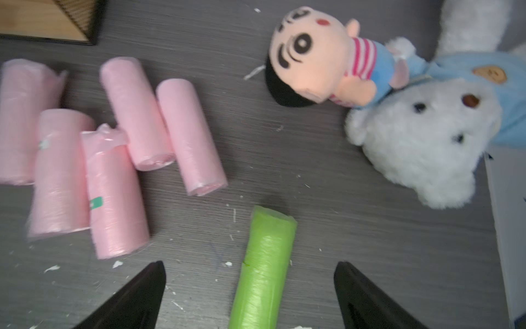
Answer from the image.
the plush doll seen at 324,64 longest visible dimension	181 mm
